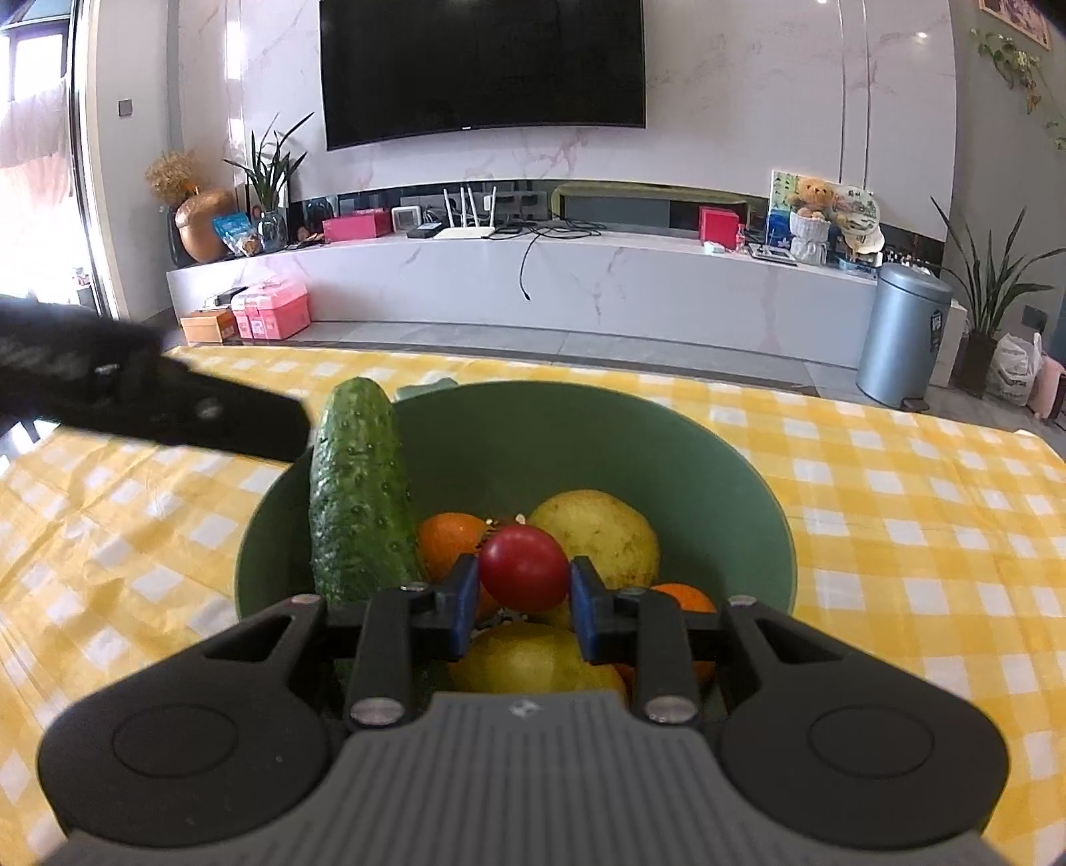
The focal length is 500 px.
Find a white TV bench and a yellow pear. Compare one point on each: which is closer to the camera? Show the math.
White TV bench: pixel (567, 274), depth ~ 151.4 cm
Yellow pear: pixel (597, 533), depth ~ 18.7 cm
Comparison: 18.7 < 151.4
Closer to the camera: yellow pear
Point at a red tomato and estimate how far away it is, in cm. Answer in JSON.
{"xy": [525, 577], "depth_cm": 13.5}
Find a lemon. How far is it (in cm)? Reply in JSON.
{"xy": [533, 660], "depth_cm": 14.1}
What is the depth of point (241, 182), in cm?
183.2
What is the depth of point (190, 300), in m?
1.99
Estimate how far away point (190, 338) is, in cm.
184.2
